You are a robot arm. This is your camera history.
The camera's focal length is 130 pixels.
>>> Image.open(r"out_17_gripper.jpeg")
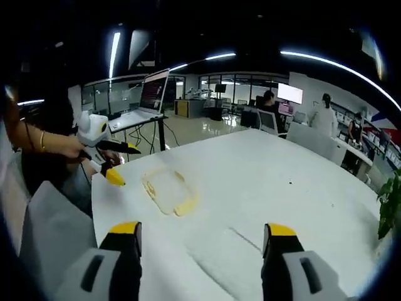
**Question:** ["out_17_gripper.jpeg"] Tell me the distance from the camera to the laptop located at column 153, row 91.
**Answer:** Roughly 0.608m.

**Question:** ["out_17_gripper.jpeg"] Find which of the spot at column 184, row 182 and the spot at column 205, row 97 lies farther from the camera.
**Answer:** The spot at column 205, row 97.

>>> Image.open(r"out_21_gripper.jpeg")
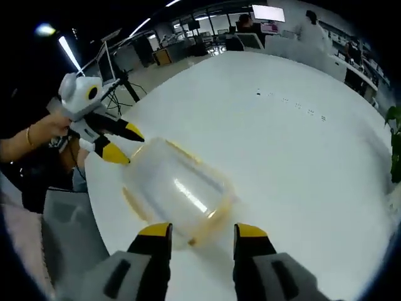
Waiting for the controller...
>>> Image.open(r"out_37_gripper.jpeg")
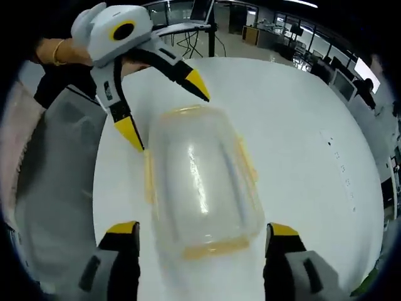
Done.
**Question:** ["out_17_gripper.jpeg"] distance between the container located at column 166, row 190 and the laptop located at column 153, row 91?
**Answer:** Roughly 0.545m.

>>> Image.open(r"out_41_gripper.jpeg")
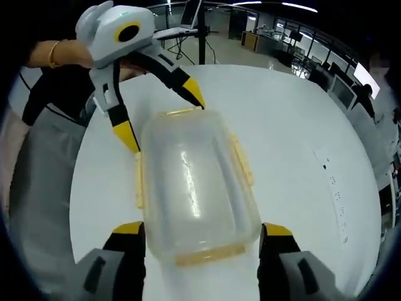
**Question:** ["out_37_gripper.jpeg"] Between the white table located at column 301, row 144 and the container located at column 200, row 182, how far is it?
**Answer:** Roughly 0.237m.

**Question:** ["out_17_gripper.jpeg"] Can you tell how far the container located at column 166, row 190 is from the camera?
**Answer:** Roughly 0.363m.

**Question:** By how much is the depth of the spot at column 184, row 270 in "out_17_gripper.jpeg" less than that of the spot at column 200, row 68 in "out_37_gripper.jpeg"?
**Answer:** 0.205m.

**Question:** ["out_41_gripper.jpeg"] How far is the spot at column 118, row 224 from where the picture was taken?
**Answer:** Roughly 0.163m.

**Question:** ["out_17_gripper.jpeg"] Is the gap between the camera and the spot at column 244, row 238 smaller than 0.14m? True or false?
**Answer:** False.

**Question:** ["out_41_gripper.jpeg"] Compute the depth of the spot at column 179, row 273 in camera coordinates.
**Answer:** Roughly 0.134m.

